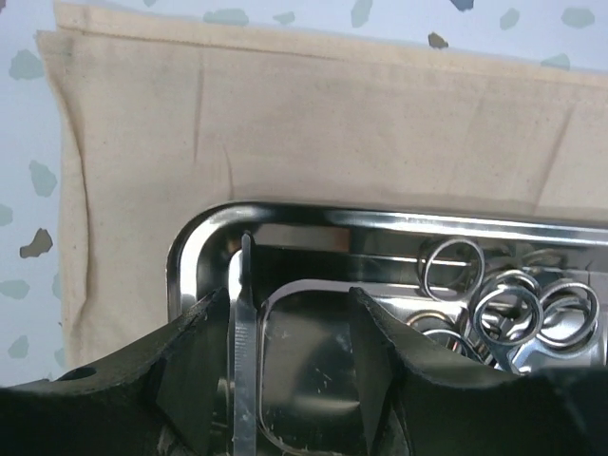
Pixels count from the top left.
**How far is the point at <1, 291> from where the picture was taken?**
Around 7.0 inches.

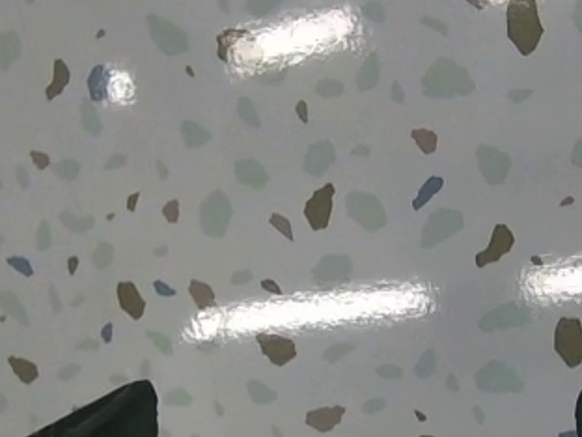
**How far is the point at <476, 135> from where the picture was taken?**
Around 10.8 inches.

